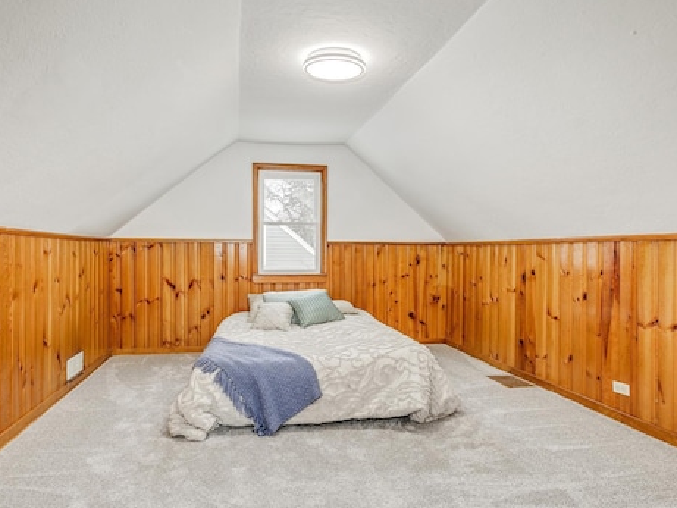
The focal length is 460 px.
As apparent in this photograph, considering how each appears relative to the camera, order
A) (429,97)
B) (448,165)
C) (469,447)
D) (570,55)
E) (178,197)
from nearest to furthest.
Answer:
(570,55)
(469,447)
(429,97)
(448,165)
(178,197)

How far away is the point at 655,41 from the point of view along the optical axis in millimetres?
1627

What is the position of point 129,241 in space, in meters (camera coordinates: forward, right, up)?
(4.26, -1.98, 0.12)

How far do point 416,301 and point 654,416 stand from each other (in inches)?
97.7

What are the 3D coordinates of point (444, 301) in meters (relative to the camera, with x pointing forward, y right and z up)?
(4.89, 1.12, -0.51)

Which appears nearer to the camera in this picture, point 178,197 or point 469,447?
point 469,447

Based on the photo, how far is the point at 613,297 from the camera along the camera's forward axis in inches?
113

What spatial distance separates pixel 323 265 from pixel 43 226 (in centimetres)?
254

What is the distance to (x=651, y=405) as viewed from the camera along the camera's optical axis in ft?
8.44

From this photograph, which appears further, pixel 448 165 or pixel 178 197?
pixel 178 197

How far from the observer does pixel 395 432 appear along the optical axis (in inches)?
99.6

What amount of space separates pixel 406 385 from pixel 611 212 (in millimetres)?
1525

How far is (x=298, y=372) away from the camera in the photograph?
2.61 m

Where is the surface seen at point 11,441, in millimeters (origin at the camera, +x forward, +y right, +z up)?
(2326, -1718, -981)

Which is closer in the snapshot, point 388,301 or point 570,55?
point 570,55

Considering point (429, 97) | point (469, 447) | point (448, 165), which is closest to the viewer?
point (469, 447)

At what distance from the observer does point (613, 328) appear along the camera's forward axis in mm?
2856

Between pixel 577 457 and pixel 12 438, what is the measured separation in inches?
114

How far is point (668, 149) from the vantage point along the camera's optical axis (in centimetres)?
197

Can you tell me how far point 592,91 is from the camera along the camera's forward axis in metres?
1.99

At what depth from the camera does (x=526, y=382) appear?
355 centimetres

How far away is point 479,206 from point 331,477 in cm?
247

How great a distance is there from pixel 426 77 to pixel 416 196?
1778 mm
